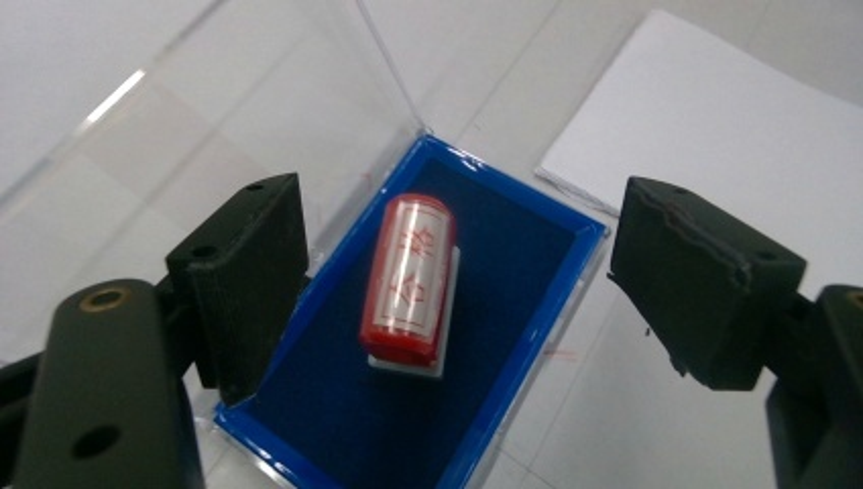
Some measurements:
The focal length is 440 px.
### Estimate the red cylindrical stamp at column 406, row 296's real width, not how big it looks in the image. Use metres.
0.019 metres

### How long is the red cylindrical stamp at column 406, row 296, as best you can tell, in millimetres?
42 millimetres

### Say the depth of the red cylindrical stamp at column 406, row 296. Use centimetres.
10.4 centimetres

